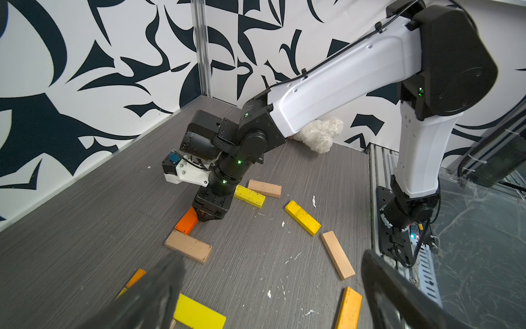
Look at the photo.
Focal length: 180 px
how far ahead along the gripper direction is the red-orange block seen at x=186, y=221
Use centimetres. A rough figure will do.
Answer:
Approx. 24 centimeters.
Does the red-orange block seen at x=186, y=221 lie left or right of the jaws?
Answer:
Left.
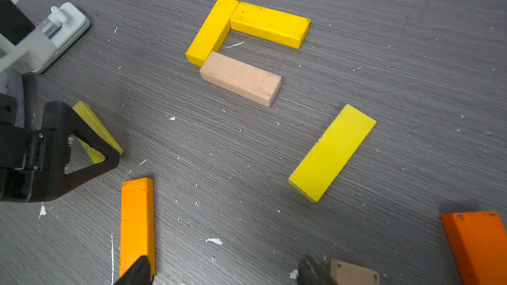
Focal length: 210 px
how far ahead along the gripper direction is the tan block seen at x=357, y=283
Use centimetres. A rough figure will do.
Answer:
Approx. 3 centimeters.
Does the tan block seen at x=357, y=283 lie left or right of the jaws?
Answer:
Right.
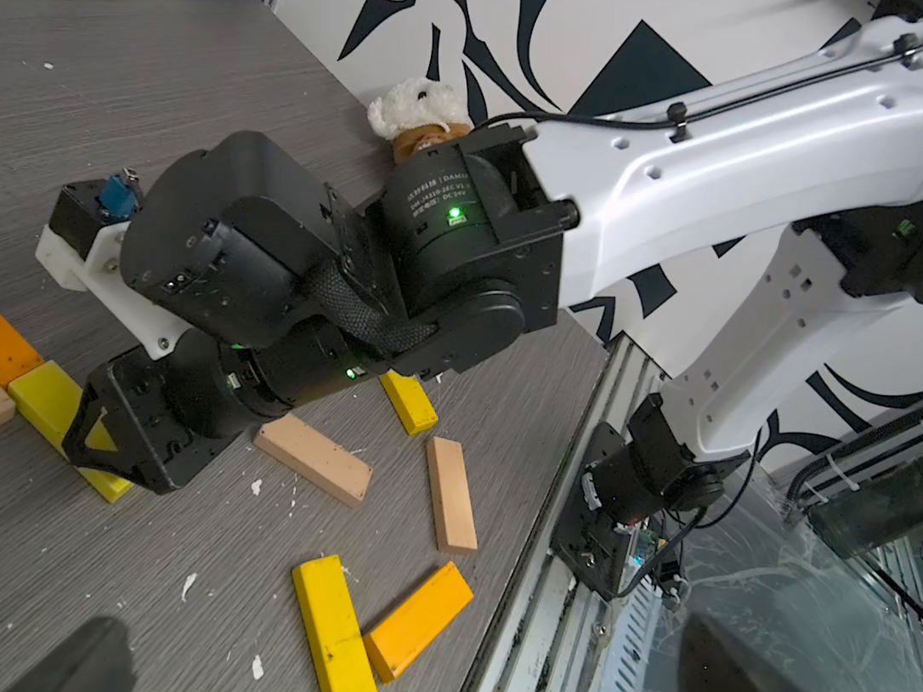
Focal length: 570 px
how far ahead along the gripper direction is the yellow-green block seen at x=44, y=396
Use centimetres. A rough figure will do.
Answer:
Approx. 22 centimeters.
Does the yellow-green block seen at x=44, y=396 lie left or right of the jaws?
Answer:
Left.
